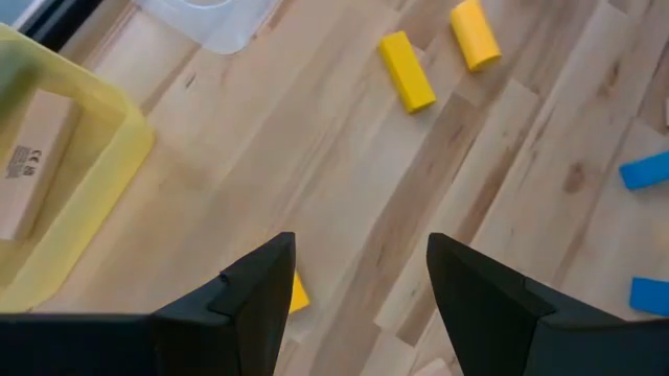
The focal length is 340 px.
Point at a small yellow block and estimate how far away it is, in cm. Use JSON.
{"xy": [400, 59], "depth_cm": 31.7}
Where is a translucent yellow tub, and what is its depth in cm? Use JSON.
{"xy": [121, 128], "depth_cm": 22.8}
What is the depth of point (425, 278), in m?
0.308
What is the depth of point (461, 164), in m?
0.327
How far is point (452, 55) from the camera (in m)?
0.341
